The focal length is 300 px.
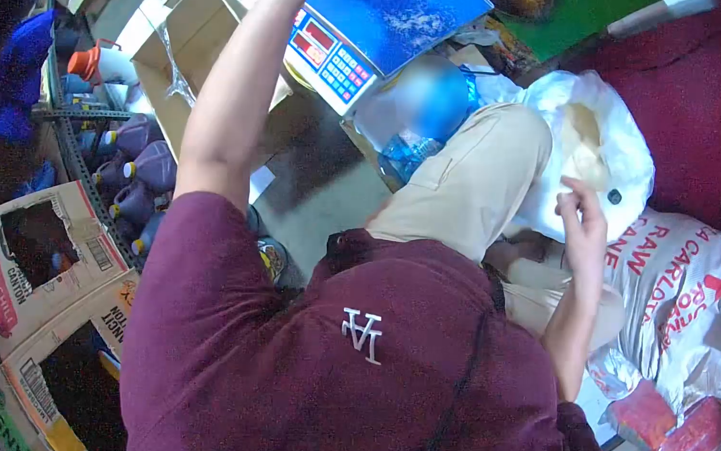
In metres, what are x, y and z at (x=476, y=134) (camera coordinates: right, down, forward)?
(0.164, -0.137, 0.394)

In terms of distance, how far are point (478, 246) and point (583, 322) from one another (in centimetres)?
20.4

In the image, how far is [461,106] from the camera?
1.869 ft

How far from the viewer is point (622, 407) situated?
2.576 feet

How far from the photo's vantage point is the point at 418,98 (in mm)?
585

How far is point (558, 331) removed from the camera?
1.016 feet

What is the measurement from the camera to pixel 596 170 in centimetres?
52.5

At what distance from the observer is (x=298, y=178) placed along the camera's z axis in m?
0.853

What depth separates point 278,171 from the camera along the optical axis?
0.872 metres

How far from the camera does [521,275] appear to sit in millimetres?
639

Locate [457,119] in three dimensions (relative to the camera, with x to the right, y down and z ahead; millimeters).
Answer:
(198, -230, 578)

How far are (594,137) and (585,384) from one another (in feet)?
3.850

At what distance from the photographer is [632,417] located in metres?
0.705

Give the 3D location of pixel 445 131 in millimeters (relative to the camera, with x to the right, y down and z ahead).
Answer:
(173, -204, 590)
